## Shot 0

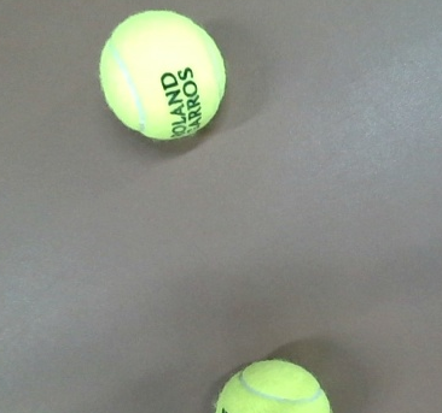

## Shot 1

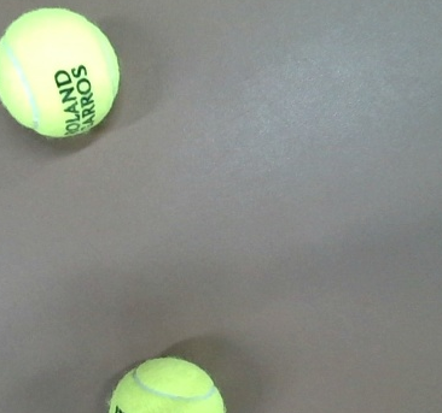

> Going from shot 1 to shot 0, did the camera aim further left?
Yes
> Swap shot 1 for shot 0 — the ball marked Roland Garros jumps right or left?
Right
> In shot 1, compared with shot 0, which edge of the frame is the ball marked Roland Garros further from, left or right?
Right
